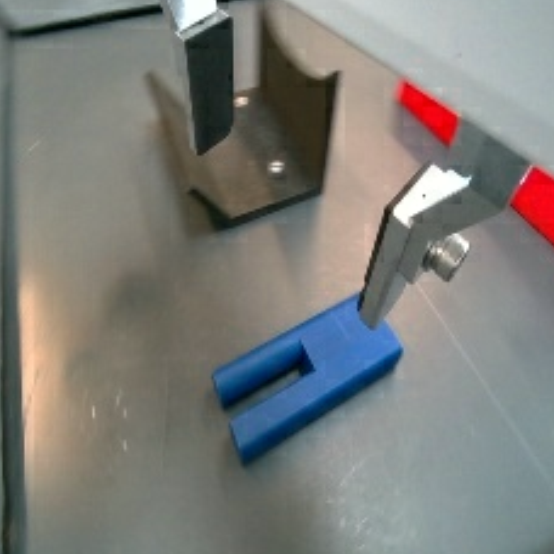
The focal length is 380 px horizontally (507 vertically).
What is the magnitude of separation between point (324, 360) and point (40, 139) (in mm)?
279

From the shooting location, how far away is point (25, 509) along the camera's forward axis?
0.564 ft

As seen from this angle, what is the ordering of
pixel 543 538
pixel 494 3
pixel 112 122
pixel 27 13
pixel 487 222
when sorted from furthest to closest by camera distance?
pixel 27 13 → pixel 112 122 → pixel 487 222 → pixel 543 538 → pixel 494 3

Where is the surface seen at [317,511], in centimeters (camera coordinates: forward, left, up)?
(18.2, -1.9, -8.4)

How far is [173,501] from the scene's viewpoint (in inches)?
7.05

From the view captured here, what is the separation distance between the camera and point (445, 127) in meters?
0.337

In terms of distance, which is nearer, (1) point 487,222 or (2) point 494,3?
(2) point 494,3

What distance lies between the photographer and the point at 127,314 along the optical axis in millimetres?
231

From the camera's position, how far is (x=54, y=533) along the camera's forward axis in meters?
0.168

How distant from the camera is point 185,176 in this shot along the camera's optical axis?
24.2 centimetres

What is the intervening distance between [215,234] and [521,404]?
0.204 m

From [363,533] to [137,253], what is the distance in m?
0.187

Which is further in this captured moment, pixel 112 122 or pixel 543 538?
pixel 112 122

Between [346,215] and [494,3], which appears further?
[346,215]

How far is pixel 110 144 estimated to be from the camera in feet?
1.036

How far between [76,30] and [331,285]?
374 mm

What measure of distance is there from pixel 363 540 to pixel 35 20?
480 millimetres

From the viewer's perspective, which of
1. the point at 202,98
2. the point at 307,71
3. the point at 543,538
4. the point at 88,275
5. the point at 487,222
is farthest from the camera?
the point at 487,222

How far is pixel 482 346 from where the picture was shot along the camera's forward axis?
0.776 feet

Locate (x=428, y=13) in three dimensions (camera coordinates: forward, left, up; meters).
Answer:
(0.064, -0.025, 0.033)

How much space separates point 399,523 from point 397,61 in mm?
166

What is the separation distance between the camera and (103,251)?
25.5 cm

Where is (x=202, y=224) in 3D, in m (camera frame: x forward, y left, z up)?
(0.274, 0.054, 0.028)
